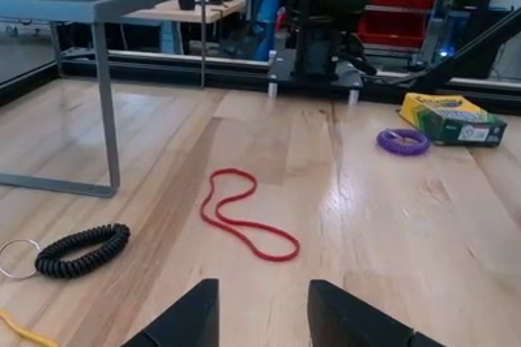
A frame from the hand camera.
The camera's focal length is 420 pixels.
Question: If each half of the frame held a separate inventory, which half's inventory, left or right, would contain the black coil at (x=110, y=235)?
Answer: Left.

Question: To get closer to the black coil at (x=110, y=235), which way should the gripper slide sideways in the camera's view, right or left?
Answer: Left.

